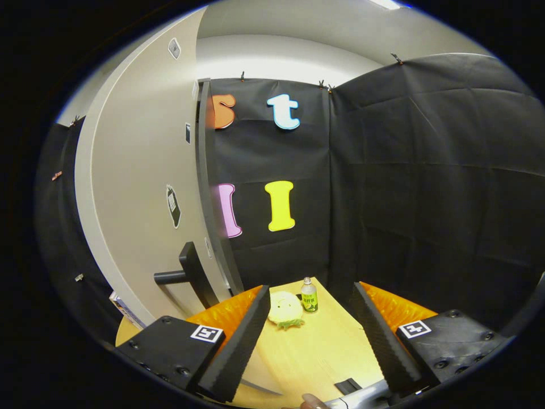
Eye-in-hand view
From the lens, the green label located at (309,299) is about 62 cm away.
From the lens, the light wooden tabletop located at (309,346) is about 45 cm away.
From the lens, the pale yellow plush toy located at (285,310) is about 59 cm away.
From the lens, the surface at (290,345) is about 47 cm away.
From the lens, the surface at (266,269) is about 104 cm away.
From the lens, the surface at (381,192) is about 77 cm away.
